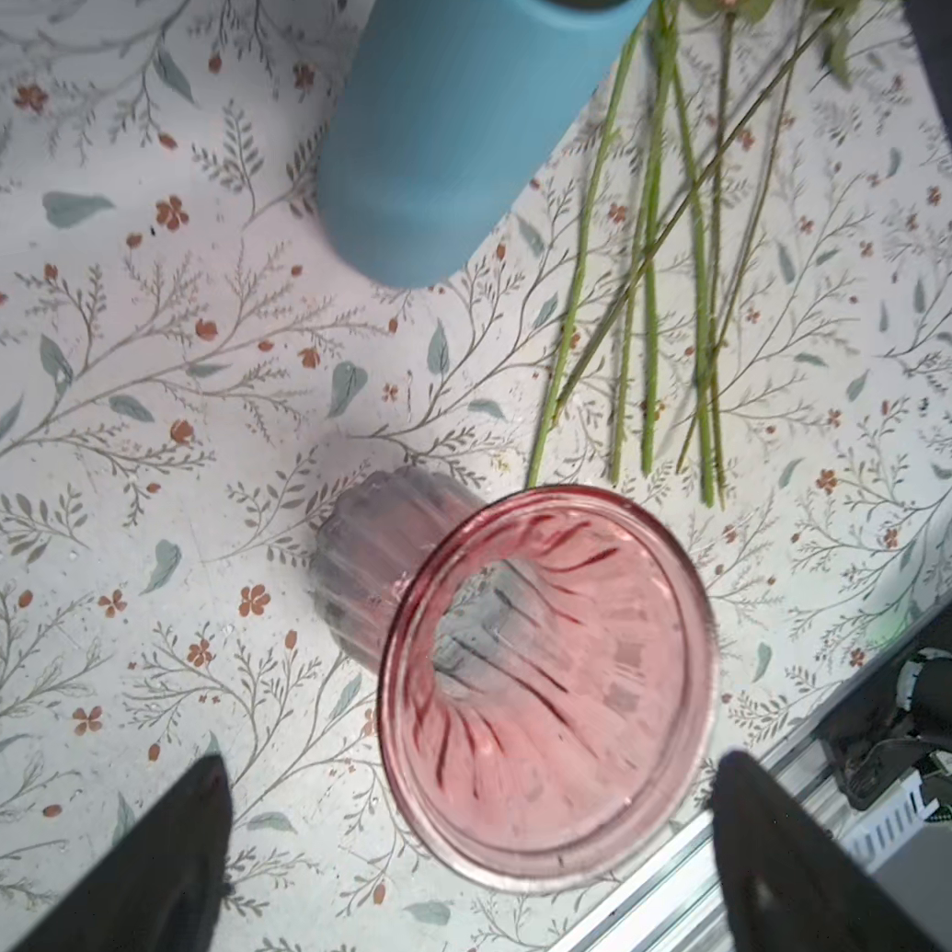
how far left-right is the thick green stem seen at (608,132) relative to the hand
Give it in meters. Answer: Right: 0.091 meters
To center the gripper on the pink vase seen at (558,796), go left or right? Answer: Right
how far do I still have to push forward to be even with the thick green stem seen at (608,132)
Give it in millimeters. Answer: 383 millimeters
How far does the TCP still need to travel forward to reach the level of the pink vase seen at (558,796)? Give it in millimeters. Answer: 53 millimeters
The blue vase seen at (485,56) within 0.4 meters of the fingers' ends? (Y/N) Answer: Y
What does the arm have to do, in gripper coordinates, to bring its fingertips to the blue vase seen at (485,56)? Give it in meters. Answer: Right: 0.005 meters, up: 0.099 meters and forward: 0.149 meters
